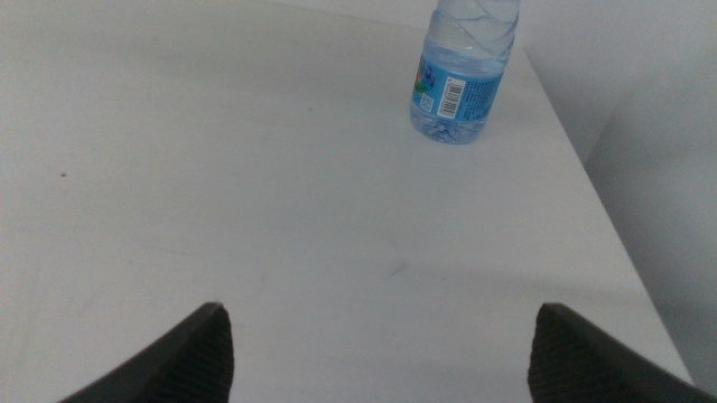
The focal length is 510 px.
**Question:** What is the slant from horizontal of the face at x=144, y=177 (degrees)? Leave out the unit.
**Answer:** 0

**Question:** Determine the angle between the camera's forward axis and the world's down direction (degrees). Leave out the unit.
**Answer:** 52

